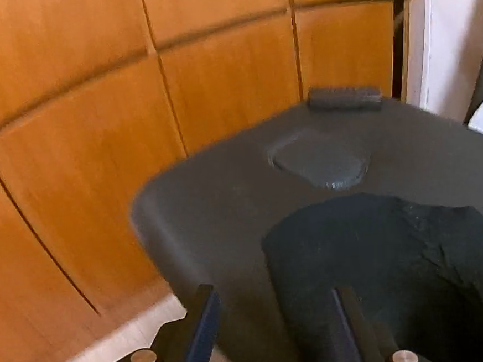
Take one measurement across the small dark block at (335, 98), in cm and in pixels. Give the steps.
True size ≈ 15.2 cm
Edges: (306, 99), (383, 98)
Apparent size = √((383 - 306)² + (99 - 98)²) = 77 px
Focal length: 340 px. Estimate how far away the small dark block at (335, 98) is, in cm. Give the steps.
Depth = focal length × true size / apparent size = 340 × 15.2 / 77 = 67.1 cm
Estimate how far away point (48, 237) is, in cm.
60.7
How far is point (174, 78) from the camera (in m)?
0.65
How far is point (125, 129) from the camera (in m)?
0.63
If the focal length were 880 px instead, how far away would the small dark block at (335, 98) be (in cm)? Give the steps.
Depth = focal length × true size / apparent size = 880 × 15.2 / 77 = 173.7 cm
